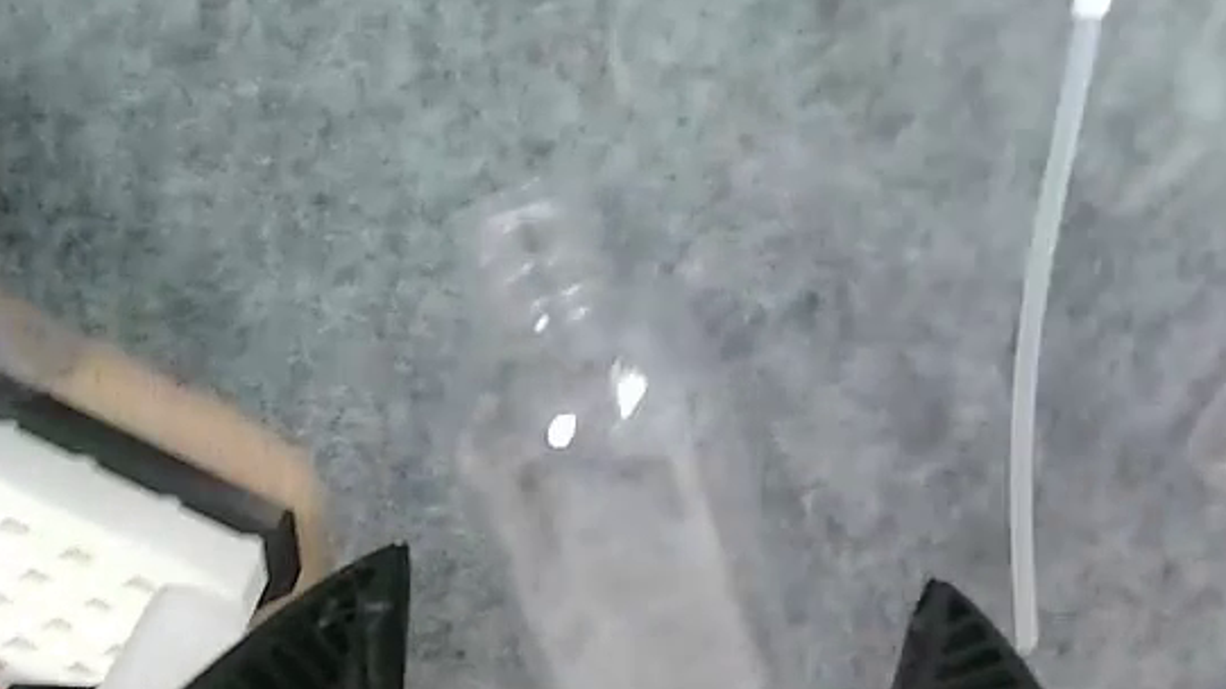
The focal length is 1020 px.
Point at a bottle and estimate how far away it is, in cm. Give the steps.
Location: (576, 454)
Endpoints: (511, 570), (713, 515)
Size in the image = sqrt((713 - 511)**2 + (570 - 515)**2) = 209 px
Real size ~ 3.8 cm
Distance from the camera = focal length * real size / size in the image = 1020 * 3.8 / 209 = 18.5 cm
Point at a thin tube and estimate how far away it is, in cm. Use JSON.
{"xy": [1084, 28], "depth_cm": 14.3}
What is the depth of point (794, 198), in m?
0.15
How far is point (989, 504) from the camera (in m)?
0.18
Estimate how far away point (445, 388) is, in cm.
17.1
